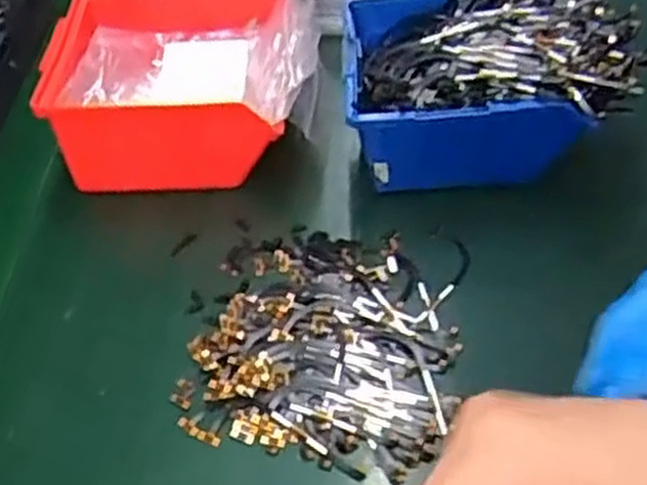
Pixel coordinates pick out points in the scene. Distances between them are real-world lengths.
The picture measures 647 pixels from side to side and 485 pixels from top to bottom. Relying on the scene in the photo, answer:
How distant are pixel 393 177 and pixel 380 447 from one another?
0.512 feet

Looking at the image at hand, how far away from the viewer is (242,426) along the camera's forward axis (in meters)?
0.365

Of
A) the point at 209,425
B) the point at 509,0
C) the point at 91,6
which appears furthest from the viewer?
the point at 91,6

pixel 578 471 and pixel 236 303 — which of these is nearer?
pixel 578 471

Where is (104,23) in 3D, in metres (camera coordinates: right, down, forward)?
(-0.133, -0.132, 0.508)

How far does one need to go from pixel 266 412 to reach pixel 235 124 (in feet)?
0.511

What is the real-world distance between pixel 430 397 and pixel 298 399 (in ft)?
0.195

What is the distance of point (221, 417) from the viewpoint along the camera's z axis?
369 mm

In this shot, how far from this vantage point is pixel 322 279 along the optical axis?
1.389 ft

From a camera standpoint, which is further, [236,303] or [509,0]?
[509,0]

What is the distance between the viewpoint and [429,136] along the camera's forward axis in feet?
1.384

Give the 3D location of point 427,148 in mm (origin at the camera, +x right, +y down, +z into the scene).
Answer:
(52, -47, 429)

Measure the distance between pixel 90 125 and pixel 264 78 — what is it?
99 millimetres

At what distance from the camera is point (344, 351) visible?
0.387 metres

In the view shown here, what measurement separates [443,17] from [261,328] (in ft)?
0.656

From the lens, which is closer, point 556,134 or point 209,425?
point 209,425

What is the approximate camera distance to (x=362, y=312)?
0.403 m

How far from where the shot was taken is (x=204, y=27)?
51.9 cm

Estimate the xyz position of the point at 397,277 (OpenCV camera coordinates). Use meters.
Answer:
(0.037, 0.018, 0.418)

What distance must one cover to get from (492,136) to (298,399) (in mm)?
164

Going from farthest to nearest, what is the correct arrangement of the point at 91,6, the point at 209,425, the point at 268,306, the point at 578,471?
the point at 91,6 → the point at 268,306 → the point at 209,425 → the point at 578,471

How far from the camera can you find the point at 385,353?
1.270 ft

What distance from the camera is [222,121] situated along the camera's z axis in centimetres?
43.4
